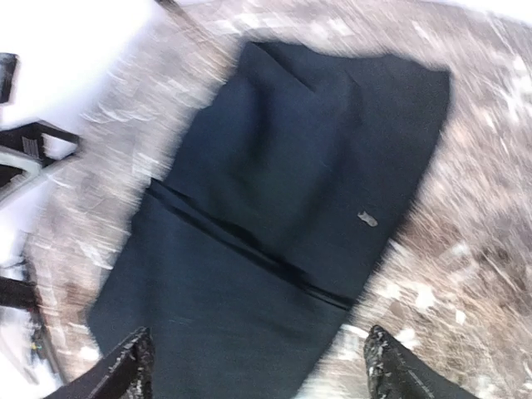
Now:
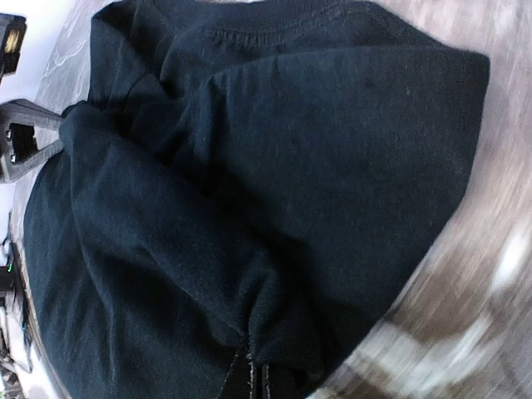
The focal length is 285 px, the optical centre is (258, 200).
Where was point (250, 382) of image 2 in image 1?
on the gripper
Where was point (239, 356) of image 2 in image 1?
on the gripper
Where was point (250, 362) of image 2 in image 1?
on the gripper
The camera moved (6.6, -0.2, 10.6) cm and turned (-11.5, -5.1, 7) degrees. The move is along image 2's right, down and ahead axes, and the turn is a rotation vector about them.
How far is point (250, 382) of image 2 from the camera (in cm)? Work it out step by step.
Same point in image 1: it moves with the camera, so can't triangulate
Depth by eye ≈ 6.3 cm
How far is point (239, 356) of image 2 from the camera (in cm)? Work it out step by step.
Same point in image 1: it moves with the camera, so can't triangulate
Depth by eye ≈ 7.6 cm
